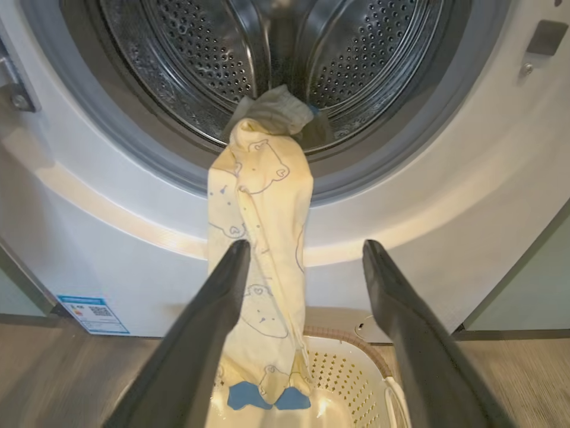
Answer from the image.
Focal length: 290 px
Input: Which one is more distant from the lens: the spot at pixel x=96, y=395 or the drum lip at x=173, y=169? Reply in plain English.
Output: Of the spot at pixel x=96, y=395 and the drum lip at x=173, y=169, the one farther from the camera is the spot at pixel x=96, y=395.
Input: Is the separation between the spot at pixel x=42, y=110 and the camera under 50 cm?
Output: Yes
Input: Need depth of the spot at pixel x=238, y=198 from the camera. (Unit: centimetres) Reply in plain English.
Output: The z-distance from the camera to the spot at pixel x=238, y=198 is 27.4 cm.
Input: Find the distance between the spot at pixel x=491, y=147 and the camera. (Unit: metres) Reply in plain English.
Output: The estimated depth of the spot at pixel x=491, y=147 from the camera is 0.240 m.
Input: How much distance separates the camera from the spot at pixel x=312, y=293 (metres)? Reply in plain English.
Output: Seen from the camera, the spot at pixel x=312, y=293 lies at a depth of 0.377 m.
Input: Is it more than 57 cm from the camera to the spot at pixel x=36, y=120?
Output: No
